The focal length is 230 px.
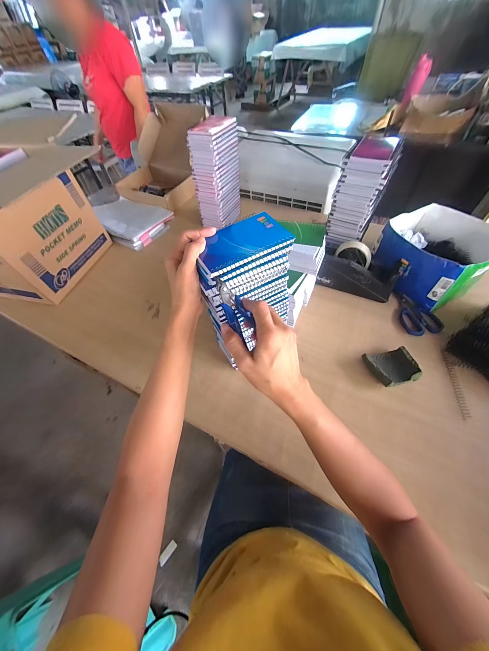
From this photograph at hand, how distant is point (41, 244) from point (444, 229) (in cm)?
109.8

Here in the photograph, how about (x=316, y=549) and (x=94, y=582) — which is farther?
(x=316, y=549)

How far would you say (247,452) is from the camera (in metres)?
0.444

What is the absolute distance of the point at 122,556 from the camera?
0.714ft

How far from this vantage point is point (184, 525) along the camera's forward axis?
1.108 m

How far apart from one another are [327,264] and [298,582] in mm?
594

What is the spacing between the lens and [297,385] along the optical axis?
28.2 cm

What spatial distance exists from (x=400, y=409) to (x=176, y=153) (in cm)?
137.3

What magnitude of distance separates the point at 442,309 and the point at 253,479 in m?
0.662

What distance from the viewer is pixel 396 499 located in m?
0.269

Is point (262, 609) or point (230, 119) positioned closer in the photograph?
point (262, 609)

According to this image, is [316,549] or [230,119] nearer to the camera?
[316,549]

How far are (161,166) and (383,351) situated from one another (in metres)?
1.270

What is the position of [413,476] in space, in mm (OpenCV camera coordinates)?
(293, 262, 408)

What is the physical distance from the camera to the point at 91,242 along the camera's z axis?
0.772 meters

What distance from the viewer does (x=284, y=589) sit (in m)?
0.225

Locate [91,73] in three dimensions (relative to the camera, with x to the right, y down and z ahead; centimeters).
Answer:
(-90.8, -149.5, 139.4)

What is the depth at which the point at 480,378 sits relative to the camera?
48.9 centimetres

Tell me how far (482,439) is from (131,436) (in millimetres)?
596

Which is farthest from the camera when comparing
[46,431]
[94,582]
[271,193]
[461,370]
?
[46,431]

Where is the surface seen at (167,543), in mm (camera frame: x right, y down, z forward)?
(-348, 990, 1063)

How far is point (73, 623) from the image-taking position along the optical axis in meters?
0.179

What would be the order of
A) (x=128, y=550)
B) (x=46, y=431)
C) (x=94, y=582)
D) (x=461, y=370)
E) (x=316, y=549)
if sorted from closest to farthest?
(x=94, y=582) → (x=128, y=550) → (x=316, y=549) → (x=461, y=370) → (x=46, y=431)
